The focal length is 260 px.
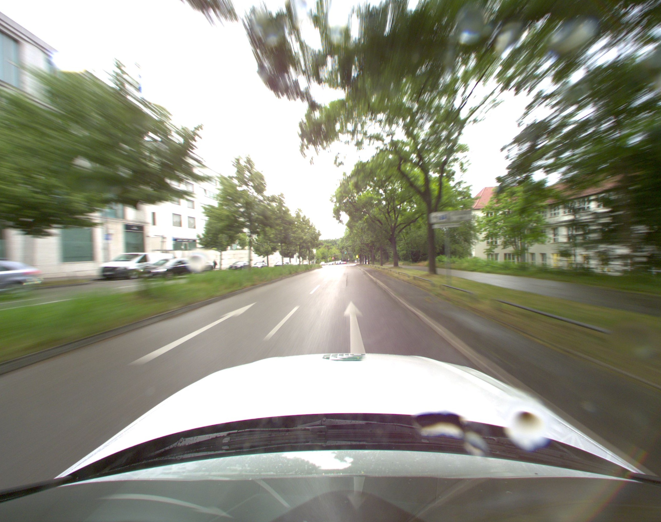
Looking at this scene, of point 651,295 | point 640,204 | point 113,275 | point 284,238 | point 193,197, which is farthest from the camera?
point 284,238

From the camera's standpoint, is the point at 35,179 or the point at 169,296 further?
the point at 35,179

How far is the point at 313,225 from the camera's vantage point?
41727mm

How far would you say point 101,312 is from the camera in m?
5.70

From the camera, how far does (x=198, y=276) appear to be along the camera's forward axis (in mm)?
12516

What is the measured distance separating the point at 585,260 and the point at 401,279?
807 centimetres

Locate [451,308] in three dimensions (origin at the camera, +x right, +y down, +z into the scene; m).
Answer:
(3.23, 1.24, 6.86)

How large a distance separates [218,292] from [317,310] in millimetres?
4991

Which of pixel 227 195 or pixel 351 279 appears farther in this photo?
pixel 351 279

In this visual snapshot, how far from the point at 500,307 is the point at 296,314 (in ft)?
16.5

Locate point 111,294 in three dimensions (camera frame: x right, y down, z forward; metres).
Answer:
(-5.98, 0.89, 7.44)

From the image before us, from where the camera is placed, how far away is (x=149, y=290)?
28.9 feet

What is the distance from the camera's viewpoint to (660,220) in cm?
882

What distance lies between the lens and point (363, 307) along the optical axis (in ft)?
25.3

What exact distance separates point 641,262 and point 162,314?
56.1 feet

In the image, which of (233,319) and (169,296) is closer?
(233,319)

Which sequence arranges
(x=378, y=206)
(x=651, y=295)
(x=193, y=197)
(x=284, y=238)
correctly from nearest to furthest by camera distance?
(x=651, y=295) → (x=193, y=197) → (x=284, y=238) → (x=378, y=206)

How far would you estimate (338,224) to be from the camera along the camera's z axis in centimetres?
2424

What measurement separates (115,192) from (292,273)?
54.5 feet

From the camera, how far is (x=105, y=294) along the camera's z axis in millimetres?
7326

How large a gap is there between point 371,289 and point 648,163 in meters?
12.4

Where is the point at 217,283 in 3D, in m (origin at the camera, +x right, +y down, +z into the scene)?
(-4.66, 0.92, 11.02)

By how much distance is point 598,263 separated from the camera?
33.3 ft
